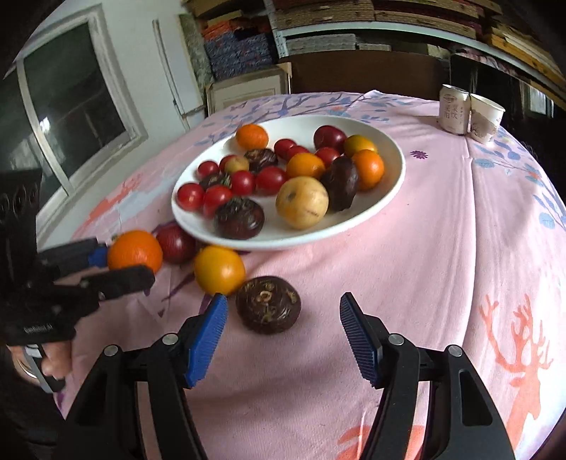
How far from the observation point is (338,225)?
13.7 cm

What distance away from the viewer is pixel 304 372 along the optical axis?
113 millimetres

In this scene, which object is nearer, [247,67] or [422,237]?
[422,237]

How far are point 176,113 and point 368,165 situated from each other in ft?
4.959

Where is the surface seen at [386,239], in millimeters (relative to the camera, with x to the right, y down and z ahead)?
(83, -1, 165)

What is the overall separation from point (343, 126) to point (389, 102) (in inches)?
11.00

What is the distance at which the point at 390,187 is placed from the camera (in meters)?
0.159

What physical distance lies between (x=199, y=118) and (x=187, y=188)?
1.518 metres

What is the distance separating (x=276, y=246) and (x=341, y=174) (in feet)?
0.263

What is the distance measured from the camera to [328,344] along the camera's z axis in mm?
122

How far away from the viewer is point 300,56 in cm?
89.1

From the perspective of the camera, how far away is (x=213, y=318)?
9.7 centimetres

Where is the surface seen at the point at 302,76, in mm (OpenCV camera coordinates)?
(99, -926, 967)

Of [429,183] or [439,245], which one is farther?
[429,183]

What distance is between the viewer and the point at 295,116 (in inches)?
11.73

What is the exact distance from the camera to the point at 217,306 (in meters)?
0.104

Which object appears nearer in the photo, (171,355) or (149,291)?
(171,355)
